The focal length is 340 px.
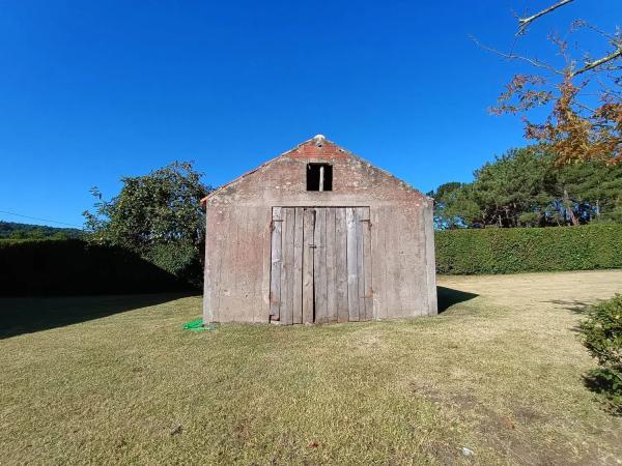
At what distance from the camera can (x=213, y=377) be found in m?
4.65

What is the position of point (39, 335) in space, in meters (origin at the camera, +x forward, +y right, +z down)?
(7.51, -5.93, 2.23)

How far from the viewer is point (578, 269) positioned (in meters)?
20.7

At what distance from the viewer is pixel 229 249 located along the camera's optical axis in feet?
26.2

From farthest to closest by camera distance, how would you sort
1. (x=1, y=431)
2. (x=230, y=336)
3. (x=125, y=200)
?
(x=125, y=200)
(x=230, y=336)
(x=1, y=431)

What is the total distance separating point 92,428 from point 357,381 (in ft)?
9.53

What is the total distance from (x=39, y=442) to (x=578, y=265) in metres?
25.5

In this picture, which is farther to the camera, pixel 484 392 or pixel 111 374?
pixel 111 374

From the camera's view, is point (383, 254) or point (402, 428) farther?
point (383, 254)

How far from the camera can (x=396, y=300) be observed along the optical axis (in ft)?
26.8

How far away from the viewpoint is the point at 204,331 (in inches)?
288

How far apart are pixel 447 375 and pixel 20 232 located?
98.5 ft

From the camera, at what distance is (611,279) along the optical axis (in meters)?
15.7

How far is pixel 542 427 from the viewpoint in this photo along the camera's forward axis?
3.26 metres

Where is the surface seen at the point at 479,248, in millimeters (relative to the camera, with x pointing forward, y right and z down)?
(21266, 10432, 931)

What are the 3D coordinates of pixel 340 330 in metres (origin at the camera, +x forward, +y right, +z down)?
(7.15, 0.62, 2.04)

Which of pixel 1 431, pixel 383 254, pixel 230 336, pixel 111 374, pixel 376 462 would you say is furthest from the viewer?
pixel 383 254

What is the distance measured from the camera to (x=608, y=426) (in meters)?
3.25

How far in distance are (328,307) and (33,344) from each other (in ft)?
19.6

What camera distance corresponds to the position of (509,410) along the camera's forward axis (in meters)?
3.57

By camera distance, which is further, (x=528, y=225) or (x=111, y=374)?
(x=528, y=225)

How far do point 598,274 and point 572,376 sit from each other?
17743mm

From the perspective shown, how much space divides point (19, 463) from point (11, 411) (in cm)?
128
